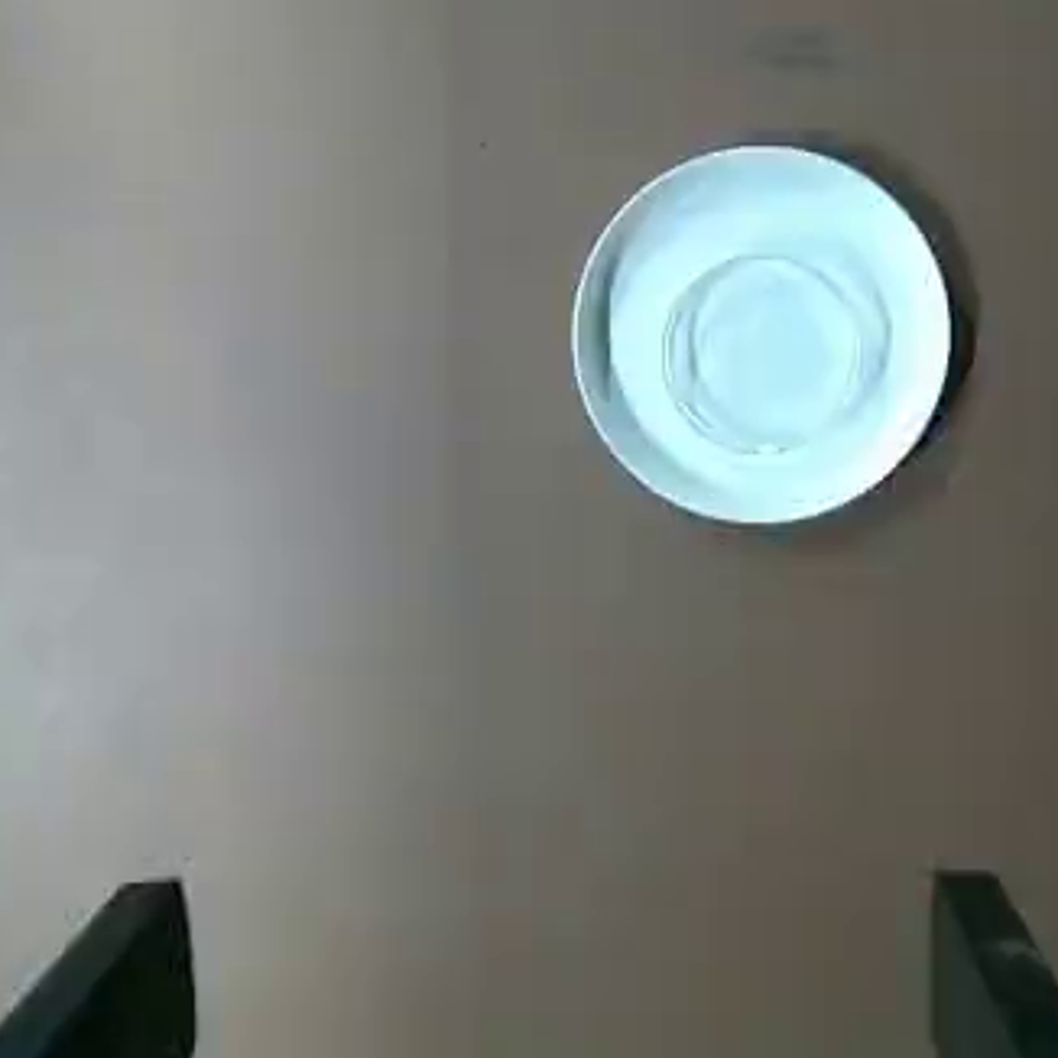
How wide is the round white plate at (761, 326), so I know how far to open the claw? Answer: 7.3 inches.
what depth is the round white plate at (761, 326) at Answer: 24.8 inches.
